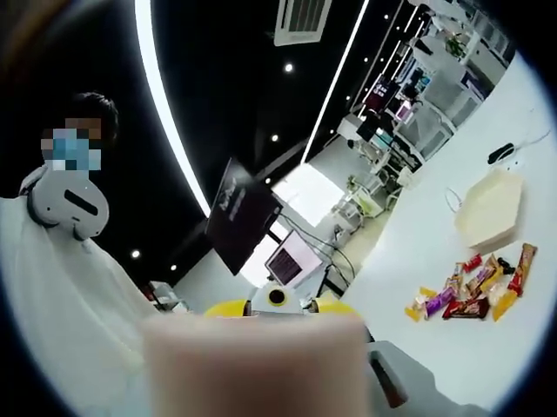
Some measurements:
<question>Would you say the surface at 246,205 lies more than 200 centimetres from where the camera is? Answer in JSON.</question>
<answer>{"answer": false}</answer>
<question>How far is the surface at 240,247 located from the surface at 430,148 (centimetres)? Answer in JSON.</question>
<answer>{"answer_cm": 201.1}</answer>
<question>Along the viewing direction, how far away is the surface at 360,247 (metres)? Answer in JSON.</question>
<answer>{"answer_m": 3.376}</answer>
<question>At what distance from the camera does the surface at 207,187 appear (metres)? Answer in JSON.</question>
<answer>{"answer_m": 3.368}</answer>
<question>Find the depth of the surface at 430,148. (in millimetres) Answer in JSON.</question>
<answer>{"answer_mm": 1361}</answer>
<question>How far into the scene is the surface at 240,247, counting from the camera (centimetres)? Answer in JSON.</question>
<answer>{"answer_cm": 94.5}</answer>
